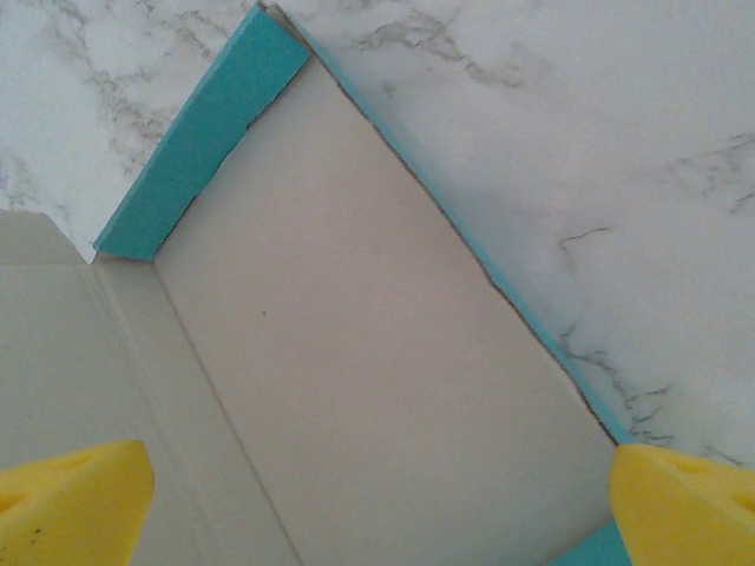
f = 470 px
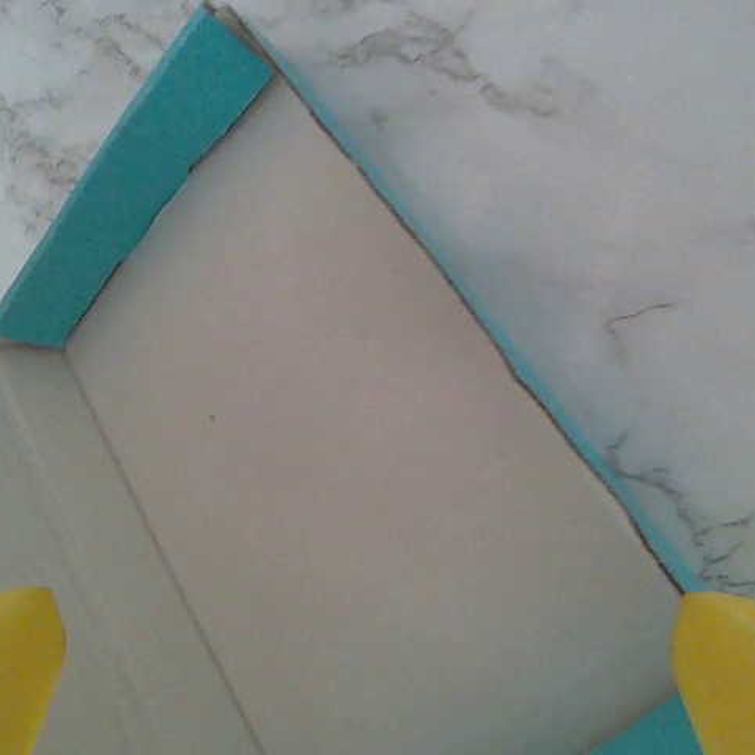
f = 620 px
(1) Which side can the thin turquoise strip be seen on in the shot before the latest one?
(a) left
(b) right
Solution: (a)
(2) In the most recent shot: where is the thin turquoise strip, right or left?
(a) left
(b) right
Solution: (a)
